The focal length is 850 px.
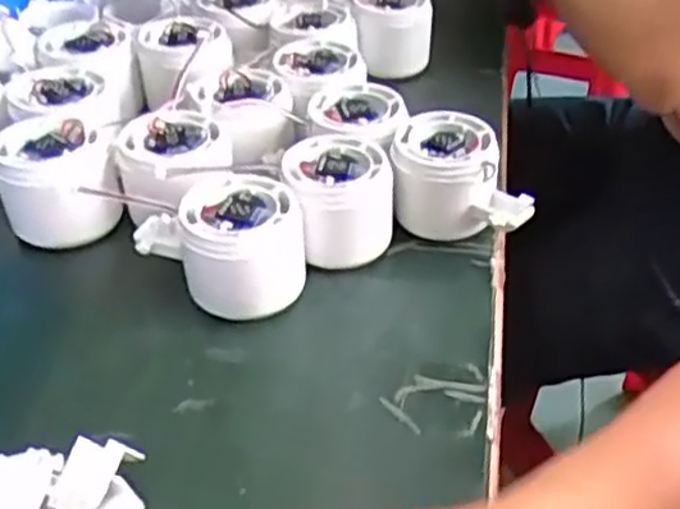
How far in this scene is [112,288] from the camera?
1.496ft

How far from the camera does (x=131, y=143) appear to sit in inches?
18.20

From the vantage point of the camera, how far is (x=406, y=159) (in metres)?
0.447

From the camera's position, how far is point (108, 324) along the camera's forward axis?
0.449 meters

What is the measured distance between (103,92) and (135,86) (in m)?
0.042

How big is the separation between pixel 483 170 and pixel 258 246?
4.96 inches

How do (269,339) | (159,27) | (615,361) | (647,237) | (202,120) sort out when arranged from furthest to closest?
(615,361) > (647,237) > (159,27) > (202,120) > (269,339)

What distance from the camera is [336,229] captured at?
43.3 cm

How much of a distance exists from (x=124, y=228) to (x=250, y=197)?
0.091m

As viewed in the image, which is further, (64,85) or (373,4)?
(373,4)

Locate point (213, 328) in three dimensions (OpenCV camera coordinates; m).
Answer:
(-0.062, 0.036, 0.424)

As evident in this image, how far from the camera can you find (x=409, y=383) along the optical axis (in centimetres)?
38.9

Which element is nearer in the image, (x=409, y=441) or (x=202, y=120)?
(x=409, y=441)

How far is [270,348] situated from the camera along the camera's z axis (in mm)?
410

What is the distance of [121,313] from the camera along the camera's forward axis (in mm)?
448

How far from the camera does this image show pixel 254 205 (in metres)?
0.418

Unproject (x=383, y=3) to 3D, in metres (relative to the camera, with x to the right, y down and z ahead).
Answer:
(0.032, -0.178, 0.608)

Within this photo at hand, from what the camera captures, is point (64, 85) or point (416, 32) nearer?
point (64, 85)

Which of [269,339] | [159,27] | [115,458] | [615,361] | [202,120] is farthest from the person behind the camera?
[615,361]

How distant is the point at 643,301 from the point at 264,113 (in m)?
0.437

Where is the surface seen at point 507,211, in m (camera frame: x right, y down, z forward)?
(0.091, -0.023, 0.453)

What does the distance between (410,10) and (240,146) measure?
185 millimetres

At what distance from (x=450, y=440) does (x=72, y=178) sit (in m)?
0.235
